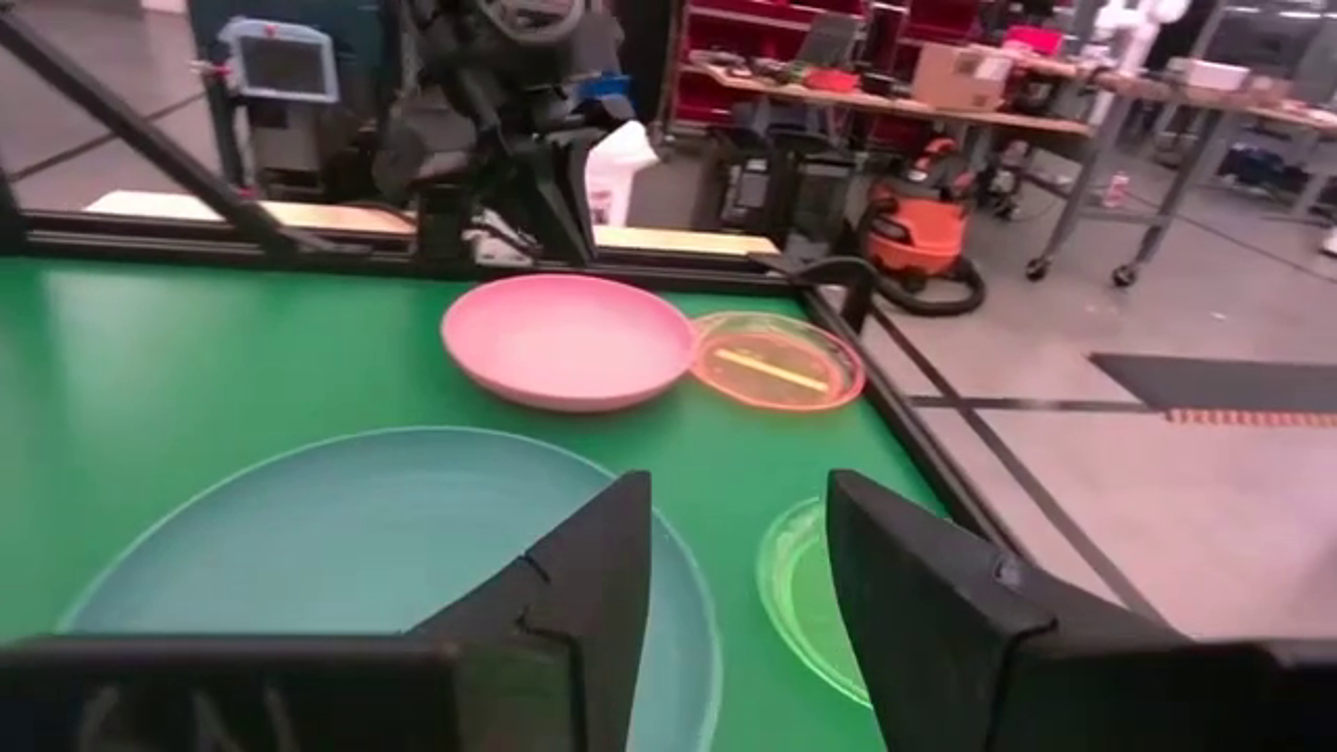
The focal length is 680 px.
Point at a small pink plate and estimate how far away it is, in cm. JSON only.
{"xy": [565, 341], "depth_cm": 56.9}
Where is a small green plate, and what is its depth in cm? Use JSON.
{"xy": [796, 583], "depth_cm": 38.0}
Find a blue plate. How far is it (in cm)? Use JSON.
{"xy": [345, 535], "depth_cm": 34.8}
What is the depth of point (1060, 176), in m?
3.47
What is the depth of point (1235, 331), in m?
3.08
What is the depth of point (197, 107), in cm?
346.3
